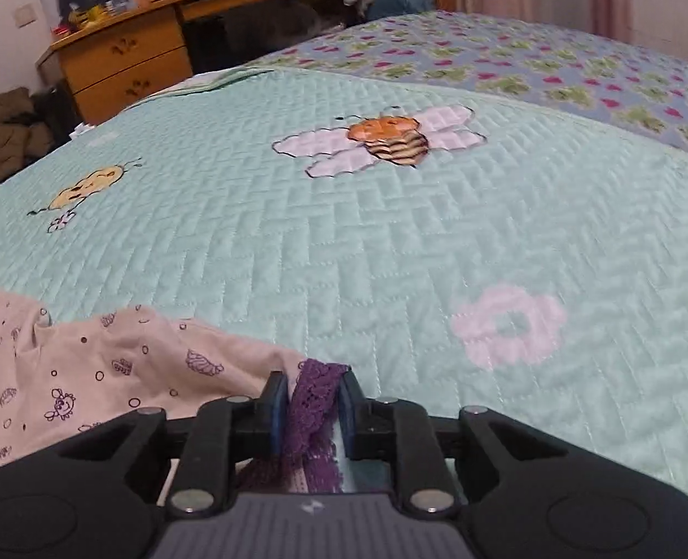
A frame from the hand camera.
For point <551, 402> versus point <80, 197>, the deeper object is point <80, 197>.
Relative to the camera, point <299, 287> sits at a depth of 22.3 centimeters.
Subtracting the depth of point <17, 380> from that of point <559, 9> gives 118.9 centimeters.
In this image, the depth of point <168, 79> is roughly 122.8 centimeters.
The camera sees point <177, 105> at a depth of 58.4 centimeters.
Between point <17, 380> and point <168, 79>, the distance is 137.2 centimeters.
